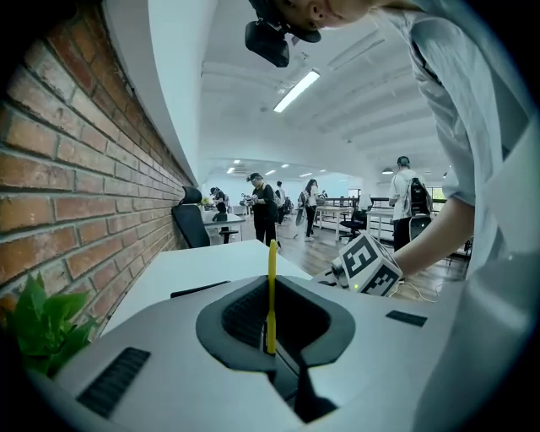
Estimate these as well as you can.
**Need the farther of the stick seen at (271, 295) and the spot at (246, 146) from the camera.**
The spot at (246, 146).

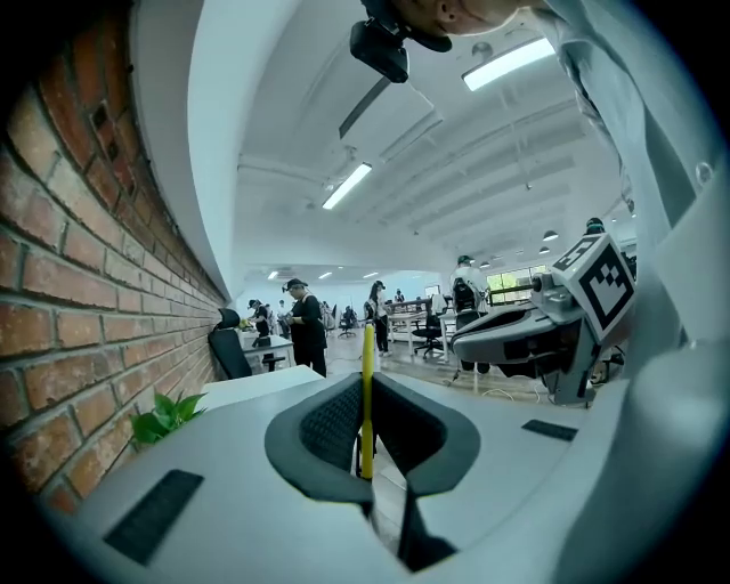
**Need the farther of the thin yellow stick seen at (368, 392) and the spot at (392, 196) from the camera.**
The spot at (392, 196).

